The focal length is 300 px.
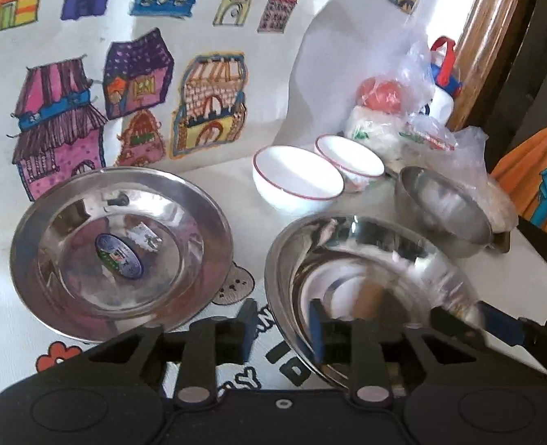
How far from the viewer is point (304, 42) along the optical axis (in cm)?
30.0

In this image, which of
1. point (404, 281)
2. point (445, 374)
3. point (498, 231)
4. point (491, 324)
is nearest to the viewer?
point (445, 374)

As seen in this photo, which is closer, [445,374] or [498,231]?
[445,374]

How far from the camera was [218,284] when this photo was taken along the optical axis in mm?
188

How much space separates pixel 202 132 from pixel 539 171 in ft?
3.024

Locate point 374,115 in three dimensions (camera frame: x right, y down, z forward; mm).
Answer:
(141, -151, 397)

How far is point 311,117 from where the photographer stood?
1.305ft

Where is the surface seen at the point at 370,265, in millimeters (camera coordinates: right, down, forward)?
(77, 34, 233)

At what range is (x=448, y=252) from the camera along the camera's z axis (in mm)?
267

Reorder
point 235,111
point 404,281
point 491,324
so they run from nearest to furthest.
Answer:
point 491,324 → point 404,281 → point 235,111

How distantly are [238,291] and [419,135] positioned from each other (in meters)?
0.331

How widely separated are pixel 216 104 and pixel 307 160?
0.109 metres

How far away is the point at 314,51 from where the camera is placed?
32.0cm

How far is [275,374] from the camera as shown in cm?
16.8

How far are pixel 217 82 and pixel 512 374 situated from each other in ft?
0.947

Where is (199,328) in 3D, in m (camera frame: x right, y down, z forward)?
(-0.024, 0.034, 0.092)

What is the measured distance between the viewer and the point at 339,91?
15.87 inches

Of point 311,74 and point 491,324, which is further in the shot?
point 311,74

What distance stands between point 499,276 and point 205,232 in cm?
35.0

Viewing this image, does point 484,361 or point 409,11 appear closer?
point 484,361

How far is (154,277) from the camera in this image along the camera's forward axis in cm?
19.7

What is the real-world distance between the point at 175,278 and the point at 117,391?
150 mm

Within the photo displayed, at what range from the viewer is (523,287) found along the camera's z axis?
0.302 metres
